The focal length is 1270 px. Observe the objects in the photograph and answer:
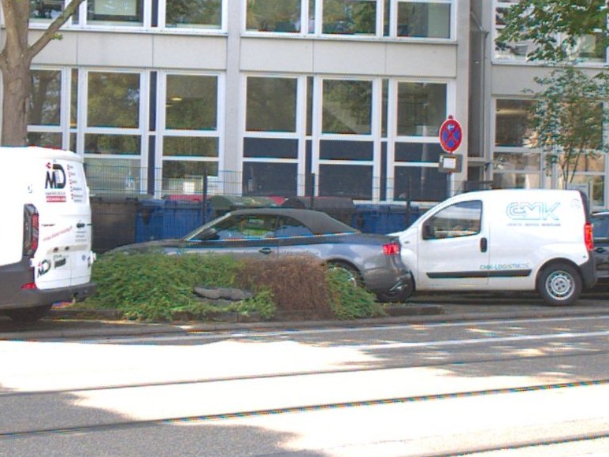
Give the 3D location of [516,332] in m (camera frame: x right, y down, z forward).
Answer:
(2.28, 1.07, 14.10)

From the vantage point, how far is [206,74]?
3131cm

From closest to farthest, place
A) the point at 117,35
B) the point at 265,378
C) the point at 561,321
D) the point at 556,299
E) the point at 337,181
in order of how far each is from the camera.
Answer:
the point at 265,378, the point at 561,321, the point at 556,299, the point at 337,181, the point at 117,35

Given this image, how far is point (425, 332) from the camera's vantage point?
14.0 metres

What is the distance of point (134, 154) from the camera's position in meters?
29.0

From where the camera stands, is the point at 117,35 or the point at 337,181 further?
the point at 117,35

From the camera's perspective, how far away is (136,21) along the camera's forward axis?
2923 cm

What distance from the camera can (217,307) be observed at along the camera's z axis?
15457 mm

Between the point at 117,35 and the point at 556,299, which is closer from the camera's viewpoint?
the point at 556,299

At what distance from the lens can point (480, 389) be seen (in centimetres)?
951

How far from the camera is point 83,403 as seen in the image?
8.51 metres

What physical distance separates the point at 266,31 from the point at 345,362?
763 inches

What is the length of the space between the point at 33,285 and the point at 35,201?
842 millimetres

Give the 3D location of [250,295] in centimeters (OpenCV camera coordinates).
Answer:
(-66, 78, 1552)

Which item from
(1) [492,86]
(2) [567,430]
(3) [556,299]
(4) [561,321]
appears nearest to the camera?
(2) [567,430]

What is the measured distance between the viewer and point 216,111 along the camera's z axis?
31592mm

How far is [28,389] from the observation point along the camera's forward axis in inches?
350

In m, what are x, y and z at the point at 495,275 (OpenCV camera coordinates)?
(2.88, 0.67, 19.71)

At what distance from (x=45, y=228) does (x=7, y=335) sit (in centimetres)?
120

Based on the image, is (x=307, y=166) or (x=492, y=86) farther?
(x=492, y=86)

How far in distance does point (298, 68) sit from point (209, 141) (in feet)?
13.3

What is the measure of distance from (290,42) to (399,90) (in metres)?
2.81

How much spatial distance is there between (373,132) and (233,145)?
3.36 meters
